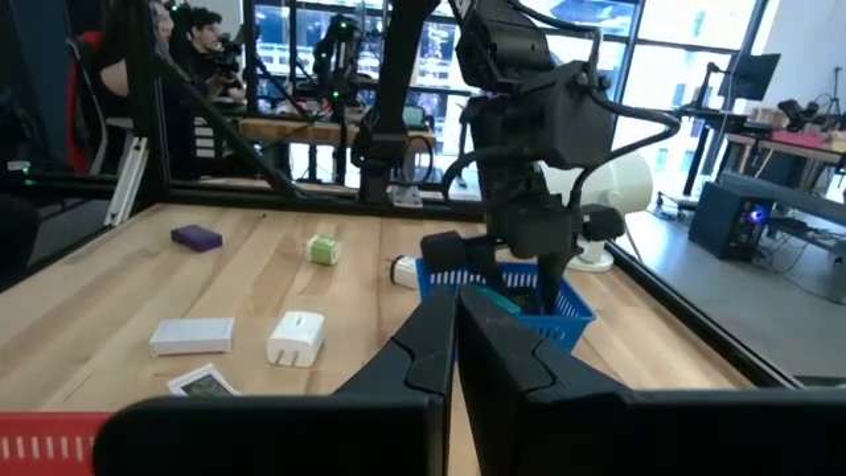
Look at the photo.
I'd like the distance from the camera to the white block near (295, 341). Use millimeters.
359 millimeters
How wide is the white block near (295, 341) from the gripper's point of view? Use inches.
1.7 inches
